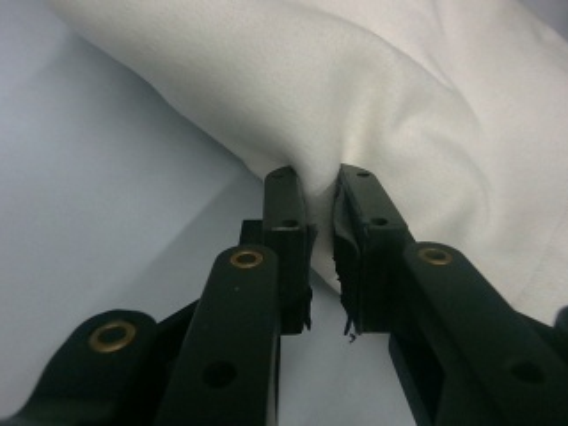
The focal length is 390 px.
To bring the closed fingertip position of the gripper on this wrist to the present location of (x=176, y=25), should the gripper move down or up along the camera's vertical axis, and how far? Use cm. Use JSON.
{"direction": "up", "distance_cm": 3.8}

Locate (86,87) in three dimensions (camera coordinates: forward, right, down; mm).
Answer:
(112, -58, -36)

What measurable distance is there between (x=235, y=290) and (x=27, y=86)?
9.0cm

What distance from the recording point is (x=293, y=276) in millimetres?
79

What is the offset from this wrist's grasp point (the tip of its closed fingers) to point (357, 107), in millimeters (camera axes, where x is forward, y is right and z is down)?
(5, 15, -26)

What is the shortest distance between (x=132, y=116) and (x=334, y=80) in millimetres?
60

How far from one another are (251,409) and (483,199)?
0.122 metres

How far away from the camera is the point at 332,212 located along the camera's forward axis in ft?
0.348

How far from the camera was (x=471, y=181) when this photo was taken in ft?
0.437

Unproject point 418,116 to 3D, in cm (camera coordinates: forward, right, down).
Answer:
(13.2, 4.6, -3.3)

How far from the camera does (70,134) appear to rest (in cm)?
10.7

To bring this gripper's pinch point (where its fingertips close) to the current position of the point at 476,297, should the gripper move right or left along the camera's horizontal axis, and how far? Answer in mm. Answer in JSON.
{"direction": "right", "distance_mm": 25}

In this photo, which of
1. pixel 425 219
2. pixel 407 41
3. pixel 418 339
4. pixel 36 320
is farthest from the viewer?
pixel 407 41

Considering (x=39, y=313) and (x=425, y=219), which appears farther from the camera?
(x=425, y=219)

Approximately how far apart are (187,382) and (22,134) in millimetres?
90

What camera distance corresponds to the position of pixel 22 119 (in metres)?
0.105

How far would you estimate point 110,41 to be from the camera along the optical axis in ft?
0.297

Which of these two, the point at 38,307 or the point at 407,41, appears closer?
the point at 38,307

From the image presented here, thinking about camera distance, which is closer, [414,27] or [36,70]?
[36,70]

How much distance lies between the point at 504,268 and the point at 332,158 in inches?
2.99

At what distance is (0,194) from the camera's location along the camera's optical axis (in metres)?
0.099

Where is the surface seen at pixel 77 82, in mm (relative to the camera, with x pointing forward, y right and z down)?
(112, -60, -38)

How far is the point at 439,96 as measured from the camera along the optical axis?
13.9 centimetres

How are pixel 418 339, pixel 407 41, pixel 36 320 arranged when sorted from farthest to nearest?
pixel 407 41 → pixel 36 320 → pixel 418 339

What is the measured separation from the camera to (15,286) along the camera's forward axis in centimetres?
9.4

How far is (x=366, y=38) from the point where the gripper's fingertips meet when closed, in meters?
0.048

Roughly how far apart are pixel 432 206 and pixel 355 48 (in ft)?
0.182
